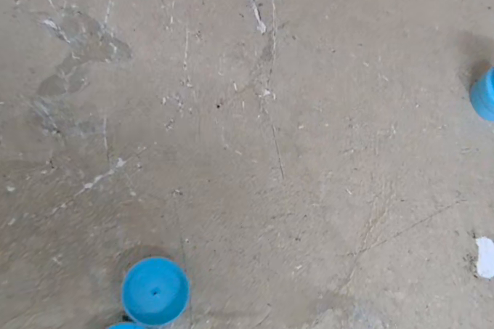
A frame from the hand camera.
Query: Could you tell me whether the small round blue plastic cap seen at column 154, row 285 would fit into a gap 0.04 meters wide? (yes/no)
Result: Yes.
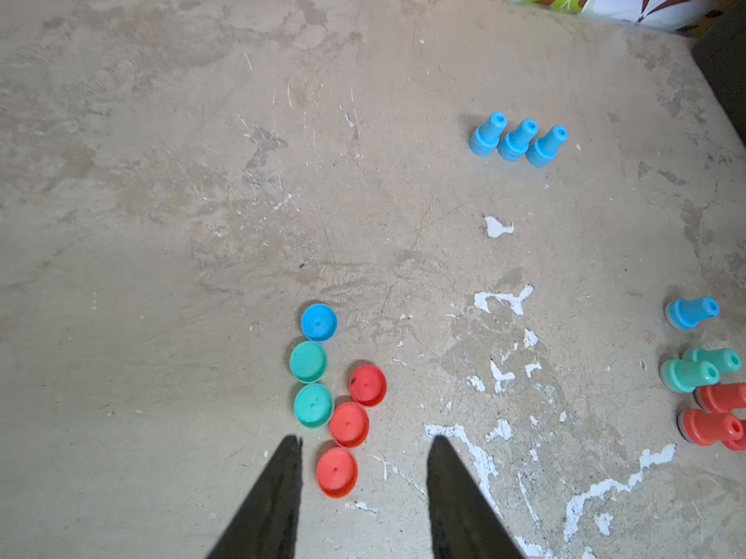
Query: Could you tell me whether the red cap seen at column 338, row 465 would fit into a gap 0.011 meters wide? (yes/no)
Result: No.
